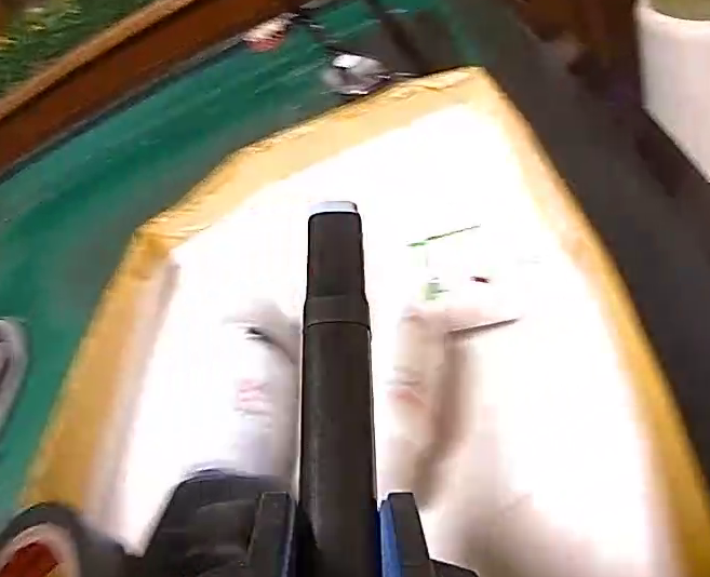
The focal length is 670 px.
Can you tell how far the spot at pixel column 507, row 381 is from the camera? I need it in centimeters. -> ~18.4 cm
Can you tell how far the black marker seen at column 338, row 474 is from the camera? I need it in centimeters. -> ~11.7 cm
Can you tell how far the spot at pixel column 155, row 322 is from the camera? I need it in centimeters. -> ~29.7 cm
Can you tell how far the spot at pixel column 453, row 113 is from the camera? I need it in centimeters. -> ~27.8 cm
Can you tell how far the spot at pixel column 257, row 212 is from the camera? I need it in centimeters. -> ~30.0 cm
